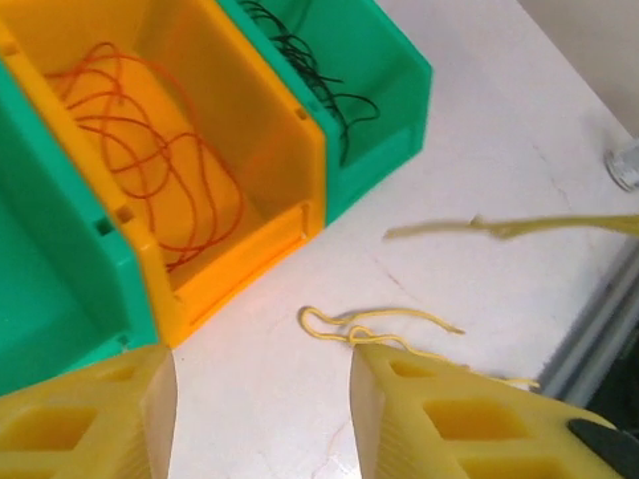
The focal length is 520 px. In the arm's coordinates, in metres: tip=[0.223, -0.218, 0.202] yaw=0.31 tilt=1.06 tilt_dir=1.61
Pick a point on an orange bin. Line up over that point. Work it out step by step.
Orange bin: at (227, 78)
Where the gripper would land: (92, 445)
Error right in the image ≈ 0.037 m
Error up in the image ≈ 0.184 m
Image right, in the arm's axes = (cos(yaw), sin(yaw)) = (cos(0.31), sin(0.31)) = (0.952, 0.305)
Image up, in the arm's axes = (-sin(yaw), cos(yaw)) = (-0.305, 0.952)
Move = error right × image right + error up × image up = 0.037 × (0.952, 0.305) + 0.184 × (-0.305, 0.952) = (-0.021, 0.186) m
Target = tip + move = (0.223, -0.218) + (-0.021, 0.186) = (0.202, -0.032) m
Distance to move = √((-0.021)² + 0.186²) = 0.187 m
Lined up already (within 0.02 m)? 0.187 ≥ 0.02, so no
